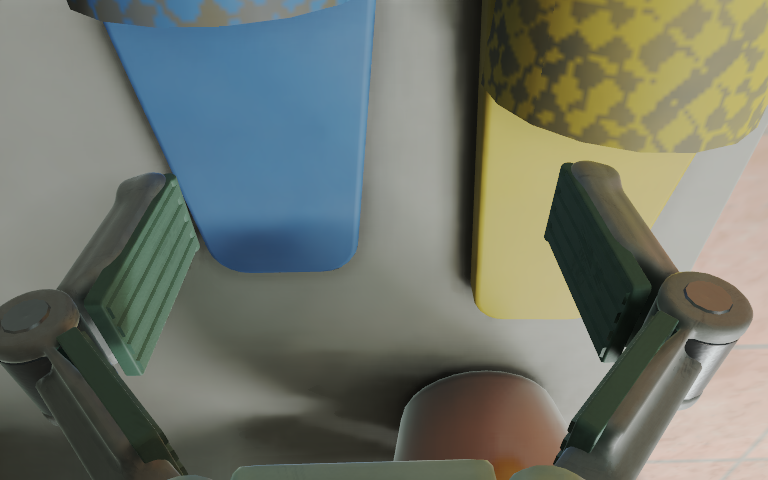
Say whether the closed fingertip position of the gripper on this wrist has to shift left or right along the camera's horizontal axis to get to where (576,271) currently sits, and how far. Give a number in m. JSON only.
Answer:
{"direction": "right", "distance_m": 0.049}

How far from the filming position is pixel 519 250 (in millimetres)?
227

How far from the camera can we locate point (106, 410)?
78 mm

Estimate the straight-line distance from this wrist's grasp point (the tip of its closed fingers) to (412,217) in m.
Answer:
0.099

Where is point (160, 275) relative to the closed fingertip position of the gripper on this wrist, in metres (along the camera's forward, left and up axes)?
(-0.017, 0.048, -0.018)

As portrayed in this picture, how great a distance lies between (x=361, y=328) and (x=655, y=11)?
0.207 m

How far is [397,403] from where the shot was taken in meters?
0.336

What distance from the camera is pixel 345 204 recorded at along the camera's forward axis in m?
0.209

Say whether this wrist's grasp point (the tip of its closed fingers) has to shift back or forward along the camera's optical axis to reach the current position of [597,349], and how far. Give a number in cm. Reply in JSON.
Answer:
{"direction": "back", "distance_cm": 2.6}

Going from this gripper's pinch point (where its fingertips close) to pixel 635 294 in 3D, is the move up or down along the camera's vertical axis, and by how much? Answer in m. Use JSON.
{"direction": "down", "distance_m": 0.020}

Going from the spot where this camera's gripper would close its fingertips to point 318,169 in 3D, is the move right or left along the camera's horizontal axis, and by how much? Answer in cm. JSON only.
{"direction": "left", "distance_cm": 2.2}

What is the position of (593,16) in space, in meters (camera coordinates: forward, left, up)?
(0.132, -0.055, 0.058)

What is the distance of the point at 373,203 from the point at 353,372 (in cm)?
13.0

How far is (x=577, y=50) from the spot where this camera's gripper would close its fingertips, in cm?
7.0

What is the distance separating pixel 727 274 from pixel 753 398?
0.283m

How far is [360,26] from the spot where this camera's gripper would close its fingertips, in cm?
6.5

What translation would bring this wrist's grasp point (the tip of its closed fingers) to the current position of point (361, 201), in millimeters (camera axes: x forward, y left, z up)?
(92, 6, 8)

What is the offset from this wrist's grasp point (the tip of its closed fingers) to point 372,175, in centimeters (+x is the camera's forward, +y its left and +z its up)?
(8.3, 0.1, 1.8)

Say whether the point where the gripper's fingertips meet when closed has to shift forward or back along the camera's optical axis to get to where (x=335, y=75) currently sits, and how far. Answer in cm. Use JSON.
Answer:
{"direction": "forward", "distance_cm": 3.7}

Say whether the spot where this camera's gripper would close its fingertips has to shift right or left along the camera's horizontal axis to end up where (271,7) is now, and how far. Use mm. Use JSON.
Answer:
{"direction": "left", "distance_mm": 23}
